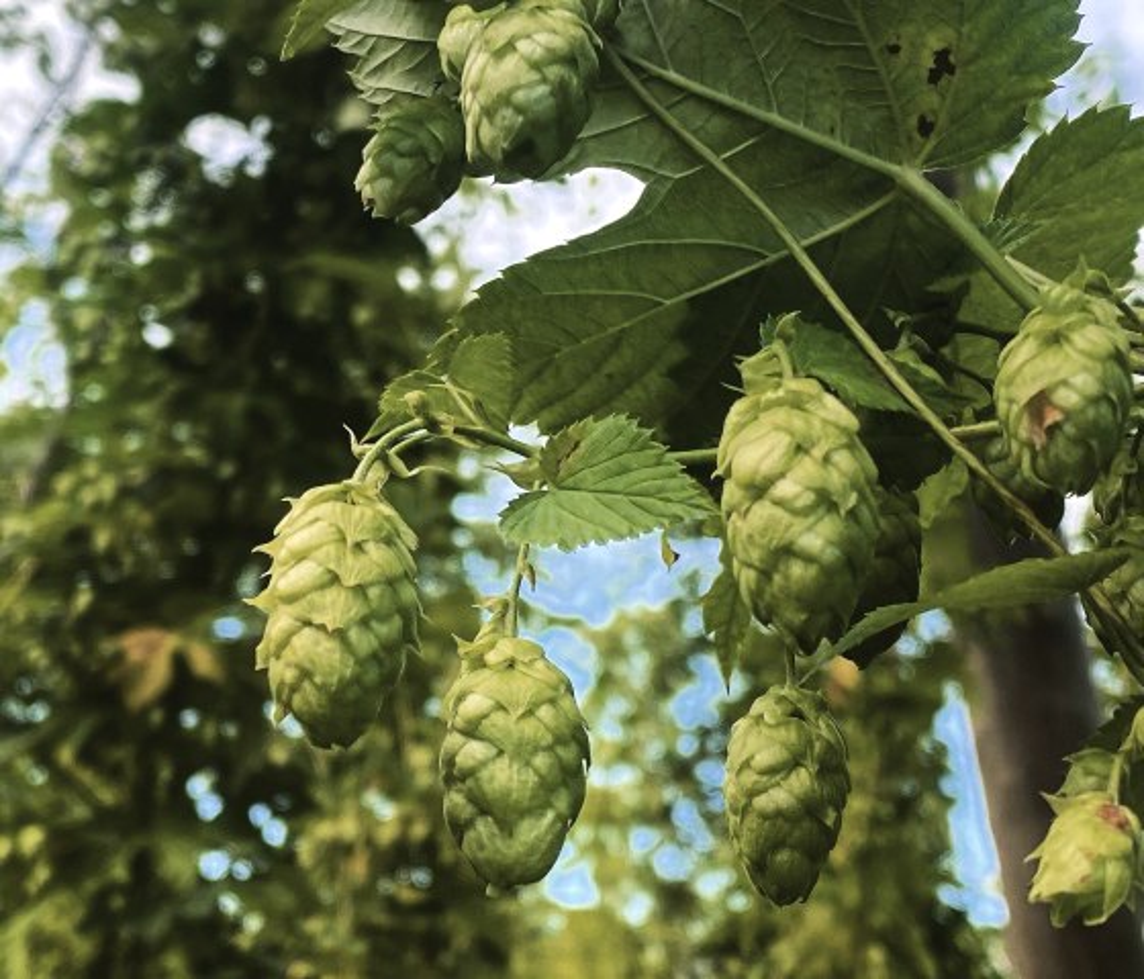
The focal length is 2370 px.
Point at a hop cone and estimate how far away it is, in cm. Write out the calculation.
Location: (797, 509)
Edges: (785, 381), (812, 650)
Apparent size = √((812 − 785)² + (650 − 381)²) = 270 px
Actual size ≈ 4.0 cm
Distance from the camera = focal length × actual size / apparent size = 2370 × 4.0 / 270 = 35.1 cm
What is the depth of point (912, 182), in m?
0.449
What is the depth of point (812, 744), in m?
0.414
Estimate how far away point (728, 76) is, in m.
0.447
